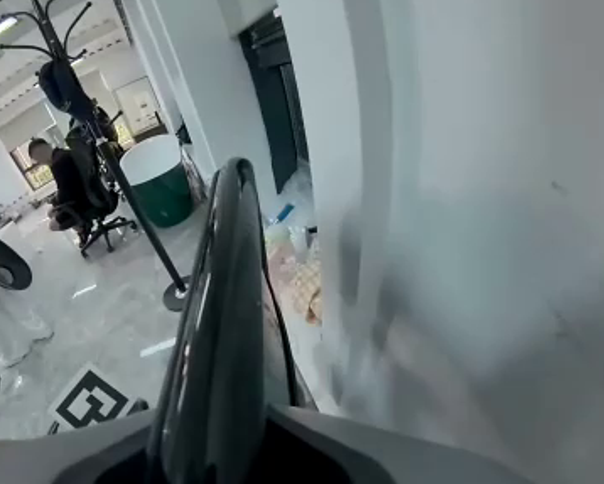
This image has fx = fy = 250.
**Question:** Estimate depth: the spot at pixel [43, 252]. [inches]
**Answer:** 90.8in.

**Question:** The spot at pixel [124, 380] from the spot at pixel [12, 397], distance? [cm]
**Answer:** 100.8cm.

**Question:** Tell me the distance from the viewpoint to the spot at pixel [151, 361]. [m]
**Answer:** 1.060m.

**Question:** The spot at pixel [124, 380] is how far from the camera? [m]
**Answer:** 0.964m.

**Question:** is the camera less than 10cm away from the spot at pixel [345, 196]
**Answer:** No.

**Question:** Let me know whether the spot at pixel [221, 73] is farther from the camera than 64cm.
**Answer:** Yes.

